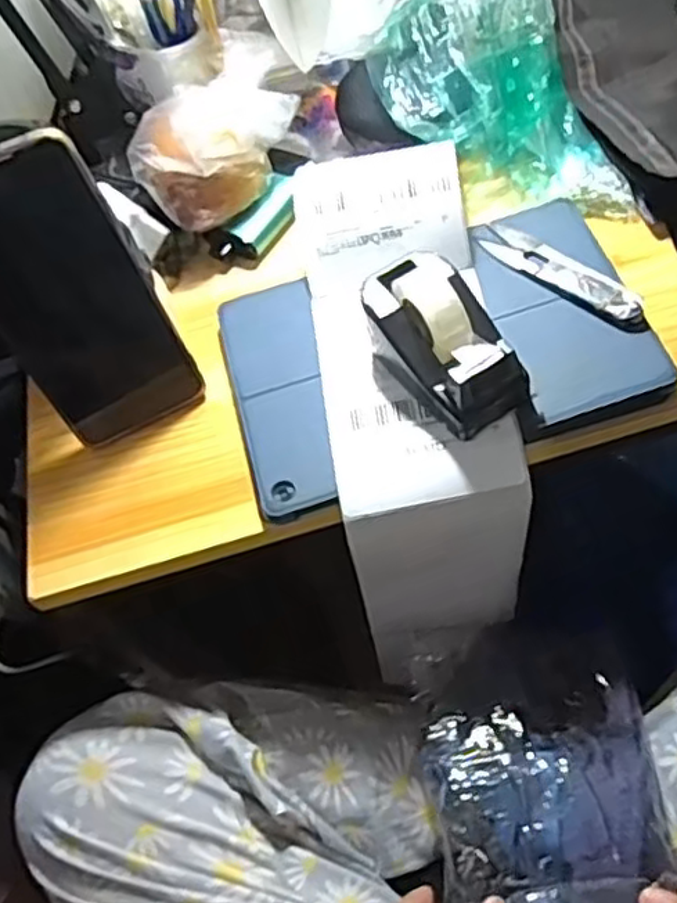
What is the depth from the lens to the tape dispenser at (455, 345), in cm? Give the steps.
Edges: (385, 267), (492, 424)
True span across the line of sight ≈ 10.3 cm
Span in the image = sqrt((492 - 385)^2 + (424 - 267)^2) = 190 px
Focal length ≈ 790 px
Distance from the camera = focal length * true span / span in the image = 790 * 10.3 / 190 = 42.8 cm
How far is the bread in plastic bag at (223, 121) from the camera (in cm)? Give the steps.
Edges: (135, 181), (277, 49)
True span across the line of sight ≈ 12.5 cm
Span in the image = sqrt((277 - 135)^2 + (181 - 49)^2) = 194 px
Distance from the camera = focal length * true span / span in the image = 790 * 12.5 / 194 = 50.9 cm
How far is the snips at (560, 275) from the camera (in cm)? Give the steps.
Edges: (477, 230), (645, 317)
True span across the line of sight ≈ 11.6 cm
Span in the image = sqrt((645 - 477)^2 + (317 - 230)^2) = 189 px
Distance from the camera = focal length * true span / span in the image = 790 * 11.6 / 189 = 48.5 cm
